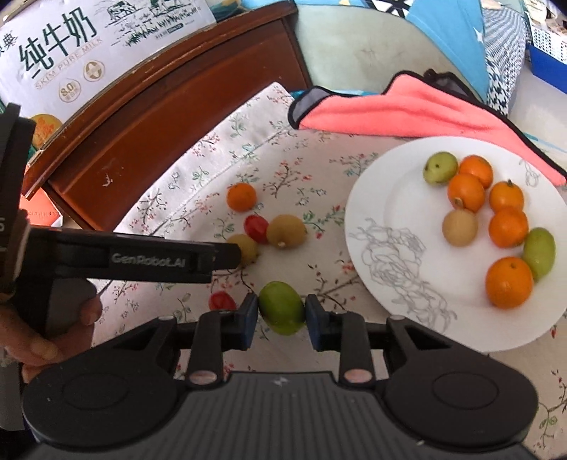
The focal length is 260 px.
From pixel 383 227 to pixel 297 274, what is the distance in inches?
2.87

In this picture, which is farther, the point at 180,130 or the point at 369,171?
the point at 180,130

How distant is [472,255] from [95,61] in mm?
446

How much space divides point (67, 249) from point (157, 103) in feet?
0.908

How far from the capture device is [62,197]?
0.829 ft

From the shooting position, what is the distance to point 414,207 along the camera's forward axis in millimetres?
189

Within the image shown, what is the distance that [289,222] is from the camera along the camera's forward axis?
0.666 feet

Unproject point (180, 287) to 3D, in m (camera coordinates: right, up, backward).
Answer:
(-0.093, -0.046, -0.232)

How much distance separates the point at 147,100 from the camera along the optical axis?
0.897 feet

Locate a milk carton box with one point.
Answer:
(71,46)

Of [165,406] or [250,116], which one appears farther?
[250,116]

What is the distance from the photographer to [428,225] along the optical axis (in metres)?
0.176

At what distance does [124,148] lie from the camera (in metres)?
0.284

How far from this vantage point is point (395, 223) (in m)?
0.186

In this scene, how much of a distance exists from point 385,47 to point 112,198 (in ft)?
1.409

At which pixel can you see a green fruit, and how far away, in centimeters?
(282, 307), 12.9 centimeters

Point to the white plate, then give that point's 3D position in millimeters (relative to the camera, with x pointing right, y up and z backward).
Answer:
(386, 198), at (87, 32, -200)

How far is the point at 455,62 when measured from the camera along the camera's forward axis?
0.215 metres

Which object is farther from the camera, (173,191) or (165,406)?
(173,191)

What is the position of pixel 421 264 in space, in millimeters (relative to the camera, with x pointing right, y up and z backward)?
(97, -18, -160)
